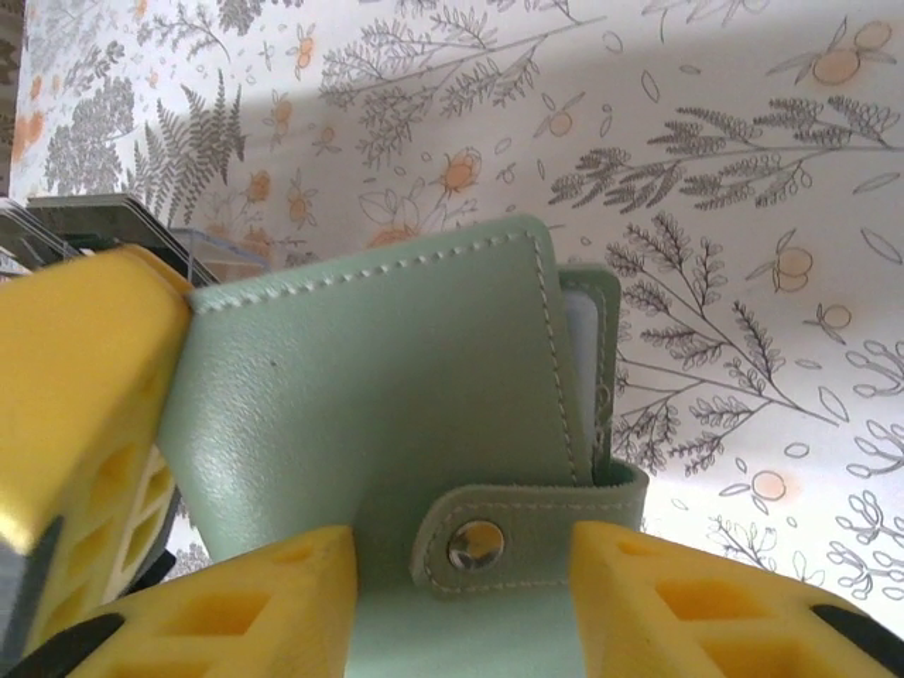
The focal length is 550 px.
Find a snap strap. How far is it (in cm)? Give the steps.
Pixel: (480, 544)
Edges: (413, 552), (641, 513)
Size in the image = √((641 − 413)² + (552 − 513)²) = 231 px
Actual size ≈ 4.1 cm
Distance from the camera = focal length × actual size ÷ size in the image = 550 × 4.1 ÷ 231 = 9.8 cm
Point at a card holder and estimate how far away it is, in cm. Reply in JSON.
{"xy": [367, 410], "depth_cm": 8.8}
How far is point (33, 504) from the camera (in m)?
0.07
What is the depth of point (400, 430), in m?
0.09
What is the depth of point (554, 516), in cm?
9.3
